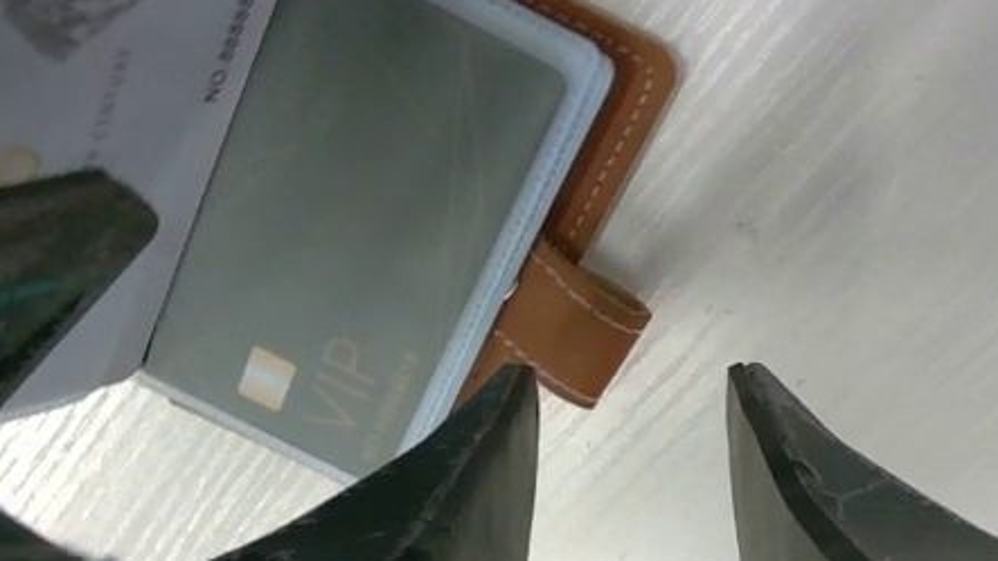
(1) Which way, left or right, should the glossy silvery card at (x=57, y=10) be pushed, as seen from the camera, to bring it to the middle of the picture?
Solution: right
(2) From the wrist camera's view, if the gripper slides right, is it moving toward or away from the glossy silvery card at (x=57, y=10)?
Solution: away from
